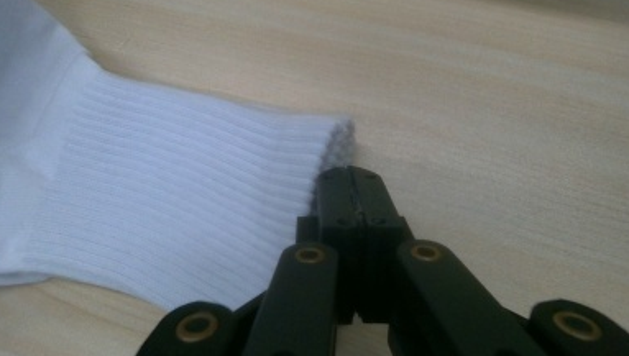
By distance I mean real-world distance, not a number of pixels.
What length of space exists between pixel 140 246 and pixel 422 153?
0.111m

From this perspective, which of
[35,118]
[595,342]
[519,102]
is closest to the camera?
[595,342]

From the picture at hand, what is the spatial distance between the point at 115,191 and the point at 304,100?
0.083 meters

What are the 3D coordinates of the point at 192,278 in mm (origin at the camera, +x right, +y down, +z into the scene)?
(-38, 31, 111)

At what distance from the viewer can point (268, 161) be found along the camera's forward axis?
11.4cm

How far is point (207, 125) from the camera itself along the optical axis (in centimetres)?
12.9

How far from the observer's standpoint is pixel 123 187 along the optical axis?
0.141 m

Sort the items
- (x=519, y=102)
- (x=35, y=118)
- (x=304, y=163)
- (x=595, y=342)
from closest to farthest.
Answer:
1. (x=595, y=342)
2. (x=304, y=163)
3. (x=519, y=102)
4. (x=35, y=118)

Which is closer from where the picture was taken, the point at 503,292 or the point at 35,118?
the point at 503,292

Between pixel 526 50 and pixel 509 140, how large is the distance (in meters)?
0.034

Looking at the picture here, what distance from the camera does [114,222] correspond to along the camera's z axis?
0.140m

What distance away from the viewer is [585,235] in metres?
0.116

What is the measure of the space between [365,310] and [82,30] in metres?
0.166

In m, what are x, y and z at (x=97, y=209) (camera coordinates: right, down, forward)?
(-0.087, 0.012, 0.142)

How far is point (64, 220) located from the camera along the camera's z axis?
0.467 ft

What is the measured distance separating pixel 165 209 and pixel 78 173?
0.042 metres

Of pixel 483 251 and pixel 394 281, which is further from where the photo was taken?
pixel 483 251

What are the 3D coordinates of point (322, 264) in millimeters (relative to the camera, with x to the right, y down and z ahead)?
(2, 16, 67)

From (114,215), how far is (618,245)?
0.178 metres

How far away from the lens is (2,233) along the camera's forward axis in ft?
0.470

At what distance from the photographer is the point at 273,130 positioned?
0.385 feet

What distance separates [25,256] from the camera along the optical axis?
14.0cm
